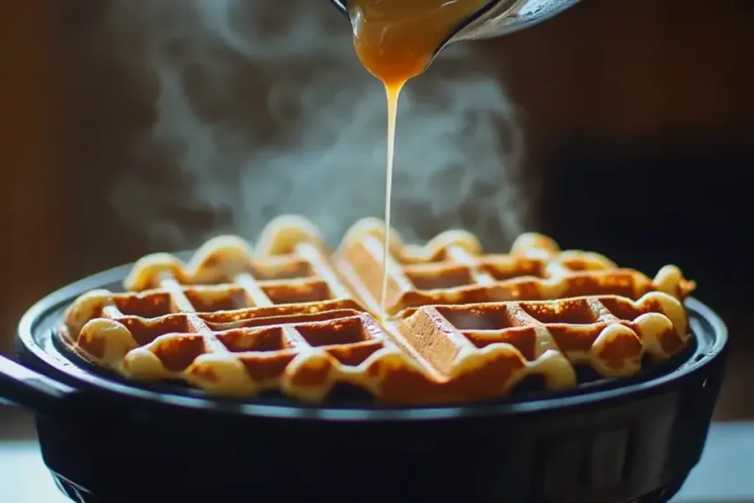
which of the metal rim and the waffle at 343,334 does the camera see from farther away Answer: The waffle is the more distant one.
Along whichever side is longest, how long is the waffle at 343,334? Answer: 0.19 m or so.
Length of the metal rim? Answer: That's around 0.19 m.
